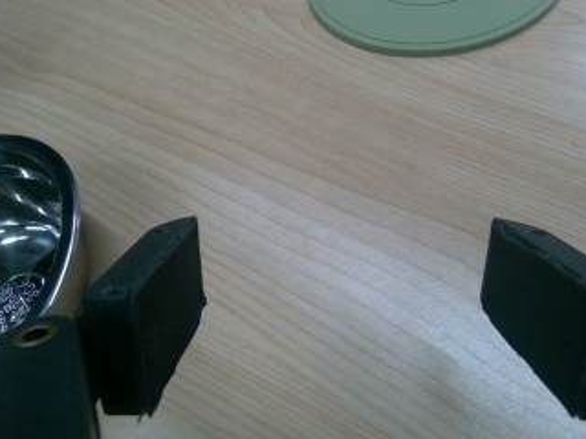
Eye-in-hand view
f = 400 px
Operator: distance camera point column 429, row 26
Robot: 22.7 centimeters.
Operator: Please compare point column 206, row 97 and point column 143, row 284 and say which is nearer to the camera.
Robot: Point column 143, row 284.
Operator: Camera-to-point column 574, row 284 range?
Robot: 6.8 centimeters.
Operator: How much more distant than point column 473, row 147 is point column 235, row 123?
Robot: 4.1 centimeters.
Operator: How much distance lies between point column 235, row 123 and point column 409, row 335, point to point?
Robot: 14.7 centimeters.
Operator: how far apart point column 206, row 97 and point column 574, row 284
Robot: 22.1 centimeters.
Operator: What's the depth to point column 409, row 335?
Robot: 15.4 centimeters.
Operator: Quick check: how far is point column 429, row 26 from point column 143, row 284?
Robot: 22.6 centimeters.
